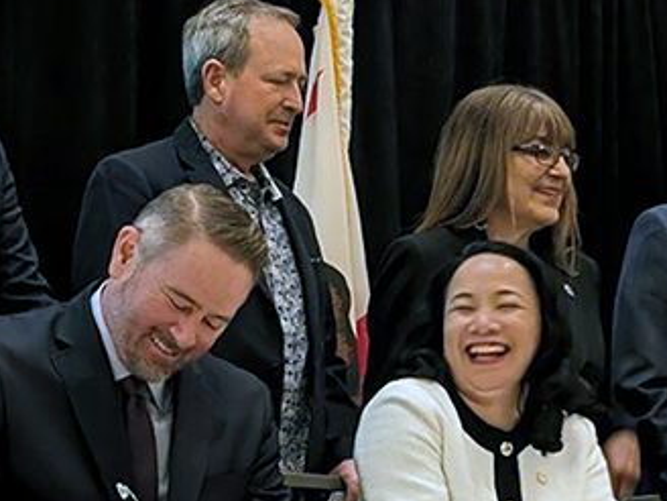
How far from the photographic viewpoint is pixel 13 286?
12.3 ft

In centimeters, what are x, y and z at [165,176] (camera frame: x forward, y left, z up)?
(393, 29, 13)

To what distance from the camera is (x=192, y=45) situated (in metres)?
4.06

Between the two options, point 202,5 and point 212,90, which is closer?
point 212,90

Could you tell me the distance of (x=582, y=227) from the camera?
5.78 metres

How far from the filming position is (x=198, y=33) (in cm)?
406

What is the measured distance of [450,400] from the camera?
3.42 metres

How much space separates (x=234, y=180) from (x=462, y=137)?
0.42m

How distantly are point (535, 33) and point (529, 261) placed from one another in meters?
2.40

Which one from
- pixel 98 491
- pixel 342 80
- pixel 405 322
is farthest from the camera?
pixel 342 80

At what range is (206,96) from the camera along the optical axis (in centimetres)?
403

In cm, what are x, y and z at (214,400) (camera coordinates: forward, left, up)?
(329, 17, -22)

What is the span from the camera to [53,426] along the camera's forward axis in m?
3.10

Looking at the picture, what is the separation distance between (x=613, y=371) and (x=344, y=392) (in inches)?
20.2

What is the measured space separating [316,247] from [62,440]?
3.63 feet

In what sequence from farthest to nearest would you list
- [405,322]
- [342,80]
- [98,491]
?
[342,80] > [405,322] > [98,491]

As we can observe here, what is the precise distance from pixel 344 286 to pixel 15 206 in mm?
859

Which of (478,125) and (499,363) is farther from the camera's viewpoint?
(478,125)

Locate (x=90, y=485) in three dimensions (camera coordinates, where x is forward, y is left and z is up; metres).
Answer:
(3.10, 0.33, -0.32)

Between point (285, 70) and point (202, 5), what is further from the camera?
point (202, 5)

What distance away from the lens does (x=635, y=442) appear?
399 centimetres

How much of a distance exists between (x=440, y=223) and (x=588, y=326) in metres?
0.33

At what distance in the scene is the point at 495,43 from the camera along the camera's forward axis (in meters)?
5.76
